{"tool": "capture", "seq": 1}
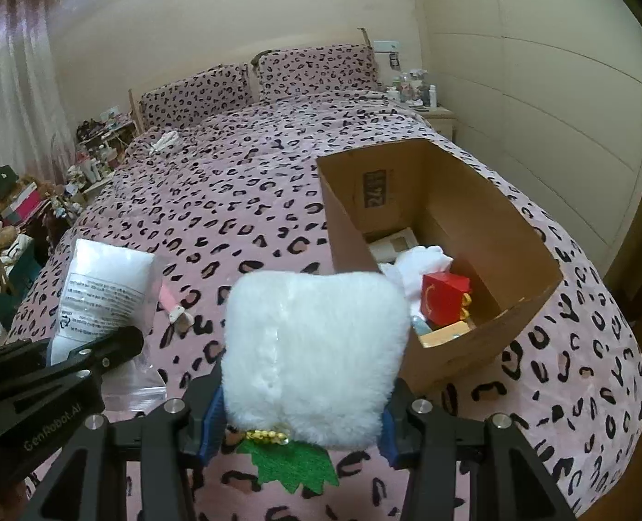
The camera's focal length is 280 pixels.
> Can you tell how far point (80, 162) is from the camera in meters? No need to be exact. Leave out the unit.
1.31
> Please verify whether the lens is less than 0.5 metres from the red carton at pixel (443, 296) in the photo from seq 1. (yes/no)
Yes.
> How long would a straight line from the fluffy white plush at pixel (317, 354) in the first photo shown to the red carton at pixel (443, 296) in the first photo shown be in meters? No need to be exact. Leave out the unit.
0.25
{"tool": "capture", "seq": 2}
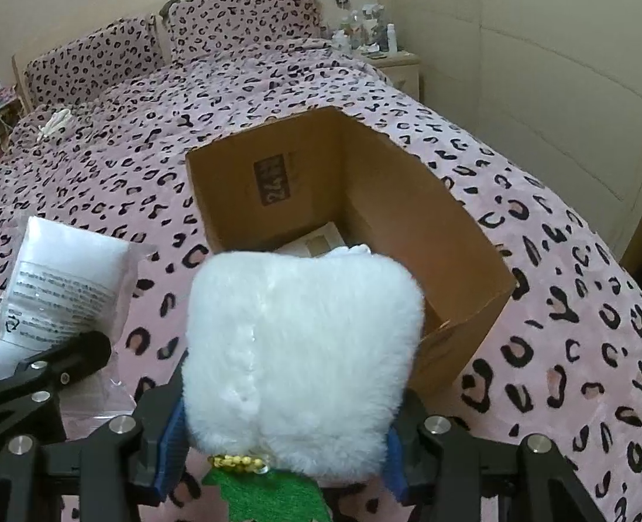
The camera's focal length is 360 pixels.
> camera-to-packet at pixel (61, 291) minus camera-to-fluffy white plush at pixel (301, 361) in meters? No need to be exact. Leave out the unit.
0.04
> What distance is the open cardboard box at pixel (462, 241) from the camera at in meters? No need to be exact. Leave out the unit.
0.22
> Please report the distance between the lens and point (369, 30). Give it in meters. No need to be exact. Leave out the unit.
1.61
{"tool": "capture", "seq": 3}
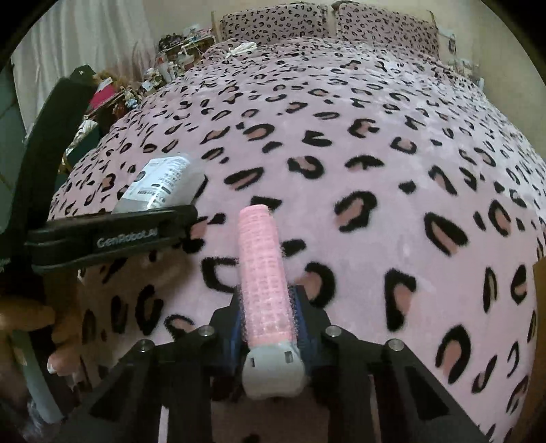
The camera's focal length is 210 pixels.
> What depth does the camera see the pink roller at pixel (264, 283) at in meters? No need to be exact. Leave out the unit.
0.10
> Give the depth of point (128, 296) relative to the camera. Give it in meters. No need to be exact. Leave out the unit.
0.14
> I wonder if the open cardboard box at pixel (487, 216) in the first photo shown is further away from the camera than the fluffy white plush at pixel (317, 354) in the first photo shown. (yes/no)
Yes.
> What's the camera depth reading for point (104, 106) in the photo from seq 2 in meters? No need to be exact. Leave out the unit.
1.11
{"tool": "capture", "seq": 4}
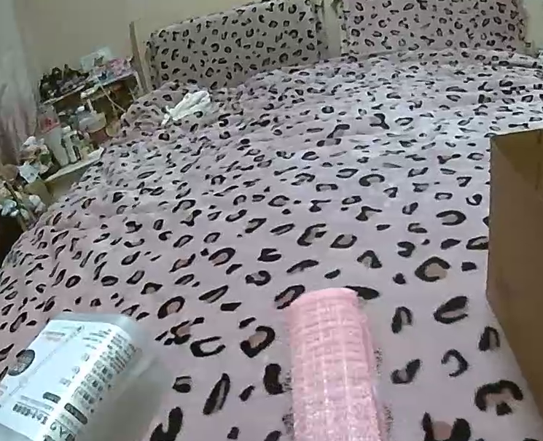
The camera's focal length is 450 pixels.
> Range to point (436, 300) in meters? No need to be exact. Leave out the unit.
0.39
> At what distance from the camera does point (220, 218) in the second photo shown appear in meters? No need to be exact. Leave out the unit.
0.33
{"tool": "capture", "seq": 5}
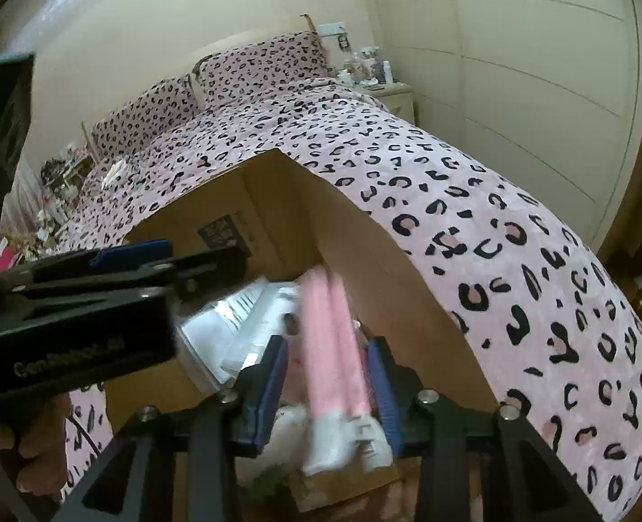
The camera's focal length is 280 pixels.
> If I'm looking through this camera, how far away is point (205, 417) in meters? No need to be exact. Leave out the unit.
0.06
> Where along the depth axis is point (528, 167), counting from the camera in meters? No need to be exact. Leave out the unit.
0.78
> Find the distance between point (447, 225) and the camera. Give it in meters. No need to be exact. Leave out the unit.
0.32
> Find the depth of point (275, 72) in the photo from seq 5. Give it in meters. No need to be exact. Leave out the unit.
1.27
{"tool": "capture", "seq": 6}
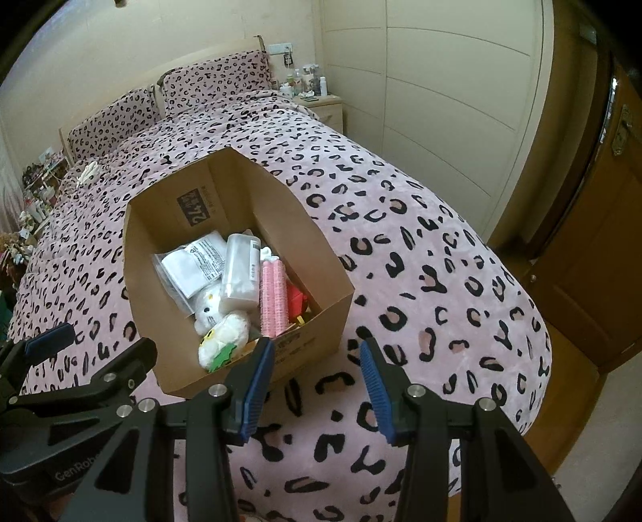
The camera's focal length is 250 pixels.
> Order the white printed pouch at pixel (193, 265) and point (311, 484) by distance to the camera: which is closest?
point (311, 484)
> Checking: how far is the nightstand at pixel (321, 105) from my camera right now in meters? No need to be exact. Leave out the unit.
1.36
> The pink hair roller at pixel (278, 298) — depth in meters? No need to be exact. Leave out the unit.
0.24
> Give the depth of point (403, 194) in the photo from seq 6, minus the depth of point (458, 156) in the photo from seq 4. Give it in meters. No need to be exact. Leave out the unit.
-0.25
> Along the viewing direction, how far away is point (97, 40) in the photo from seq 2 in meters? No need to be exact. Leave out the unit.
1.21
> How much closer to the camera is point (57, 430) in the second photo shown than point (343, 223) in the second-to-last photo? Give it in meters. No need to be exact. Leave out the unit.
0.08
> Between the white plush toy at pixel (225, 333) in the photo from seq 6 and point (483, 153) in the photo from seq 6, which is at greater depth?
point (483, 153) in the photo from seq 6
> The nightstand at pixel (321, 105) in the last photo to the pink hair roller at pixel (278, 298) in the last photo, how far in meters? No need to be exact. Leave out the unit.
1.61
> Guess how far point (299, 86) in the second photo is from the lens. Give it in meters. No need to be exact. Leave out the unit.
0.91
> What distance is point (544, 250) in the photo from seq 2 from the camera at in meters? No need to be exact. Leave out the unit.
0.38
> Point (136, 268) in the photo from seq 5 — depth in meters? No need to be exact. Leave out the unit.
0.14
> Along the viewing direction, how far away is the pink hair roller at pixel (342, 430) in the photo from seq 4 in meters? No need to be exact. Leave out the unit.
0.09
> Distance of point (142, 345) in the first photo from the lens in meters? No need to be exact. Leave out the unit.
0.14
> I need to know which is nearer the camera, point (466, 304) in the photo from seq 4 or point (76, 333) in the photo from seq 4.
point (76, 333) in the photo from seq 4
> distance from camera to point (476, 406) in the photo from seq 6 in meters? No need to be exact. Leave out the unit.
0.06
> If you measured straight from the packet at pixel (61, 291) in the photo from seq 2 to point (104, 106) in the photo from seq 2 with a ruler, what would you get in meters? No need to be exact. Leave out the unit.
1.37
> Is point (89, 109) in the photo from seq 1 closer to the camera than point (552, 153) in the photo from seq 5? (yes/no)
No.
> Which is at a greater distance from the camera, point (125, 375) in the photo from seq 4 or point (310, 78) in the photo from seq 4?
point (310, 78) in the photo from seq 4
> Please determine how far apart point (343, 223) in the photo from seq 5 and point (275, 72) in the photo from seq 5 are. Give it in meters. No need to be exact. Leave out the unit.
1.54
